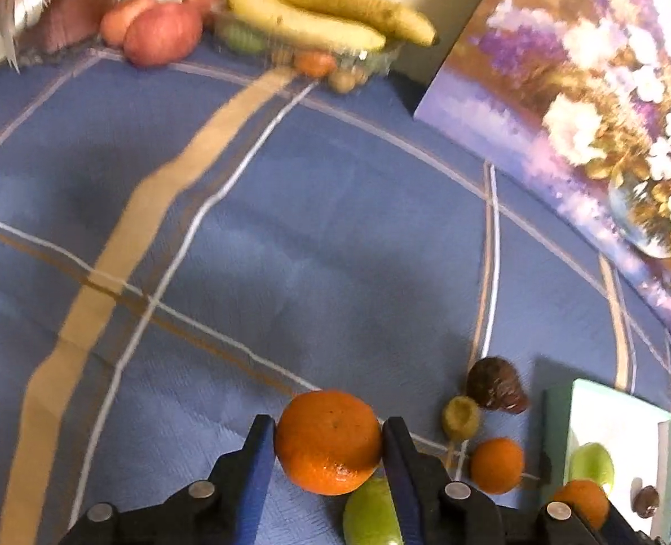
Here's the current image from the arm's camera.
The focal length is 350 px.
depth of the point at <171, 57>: 25 cm
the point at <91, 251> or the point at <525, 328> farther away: the point at <525, 328>
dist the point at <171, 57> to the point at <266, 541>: 37 cm
